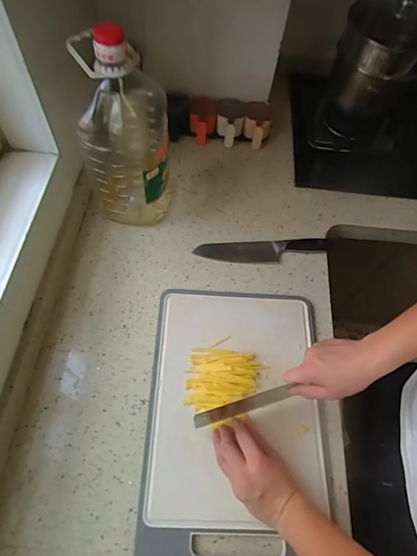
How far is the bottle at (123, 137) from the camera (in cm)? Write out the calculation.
Edge pixels: (110, 23), (137, 226)
Real span: about 36.8 cm
Span in pixels = sqrt((137 - 110)^2 + (226 - 23)^2) = 205 px
Focal length: about 350 px
Depth = focal length * real span / span in pixels = 350 * 36.8 / 205 = 62.8 cm
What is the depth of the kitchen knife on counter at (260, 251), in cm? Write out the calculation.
Edge pixels: (192, 253), (328, 246)
Real span: about 28.2 cm
Span in pixels = sqrt((328 - 192)^2 + (253 - 246)^2) = 136 px
Depth = focal length * real span / span in pixels = 350 * 28.2 / 136 = 72.6 cm
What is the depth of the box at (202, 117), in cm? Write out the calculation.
Edge pixels: (204, 96), (201, 145)
Real span: about 11.9 cm
Span in pixels = sqrt((204 - 201)^2 + (145 - 96)^2) = 49 px
Depth = focal length * real span / span in pixels = 350 * 11.9 / 49 = 85.0 cm
